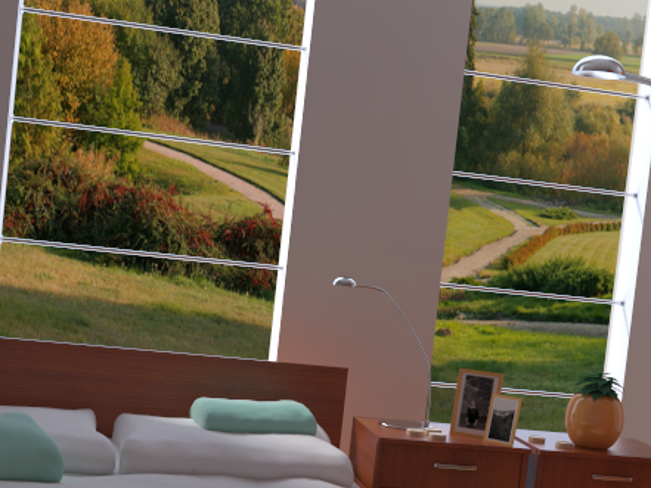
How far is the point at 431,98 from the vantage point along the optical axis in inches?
168

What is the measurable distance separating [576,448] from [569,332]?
2.60 metres

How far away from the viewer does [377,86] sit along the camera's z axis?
13.9 ft

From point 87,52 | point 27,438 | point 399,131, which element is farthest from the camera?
point 87,52

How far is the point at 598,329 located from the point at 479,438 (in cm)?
267

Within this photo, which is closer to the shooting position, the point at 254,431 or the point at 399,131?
the point at 254,431

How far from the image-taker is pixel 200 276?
6.24m

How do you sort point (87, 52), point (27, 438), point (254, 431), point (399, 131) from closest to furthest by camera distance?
point (27, 438) → point (254, 431) → point (399, 131) → point (87, 52)

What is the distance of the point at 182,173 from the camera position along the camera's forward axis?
20.4 ft

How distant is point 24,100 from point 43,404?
2528 mm

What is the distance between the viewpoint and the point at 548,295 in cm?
444

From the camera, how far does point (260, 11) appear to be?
6253 millimetres

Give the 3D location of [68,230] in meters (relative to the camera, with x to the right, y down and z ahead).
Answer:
(-1.18, -0.06, 6.12)

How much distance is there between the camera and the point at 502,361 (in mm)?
6279

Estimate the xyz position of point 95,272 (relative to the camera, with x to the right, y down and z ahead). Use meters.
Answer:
(-1.07, 0.13, 6.15)

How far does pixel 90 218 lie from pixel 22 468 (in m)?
3.17

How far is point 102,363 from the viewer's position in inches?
152

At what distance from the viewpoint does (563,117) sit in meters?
6.26

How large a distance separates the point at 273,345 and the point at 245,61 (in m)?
2.30

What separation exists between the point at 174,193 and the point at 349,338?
2.20 m

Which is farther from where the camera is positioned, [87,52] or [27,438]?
[87,52]

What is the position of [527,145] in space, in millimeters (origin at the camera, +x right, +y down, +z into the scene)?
(971, -473, 6271)
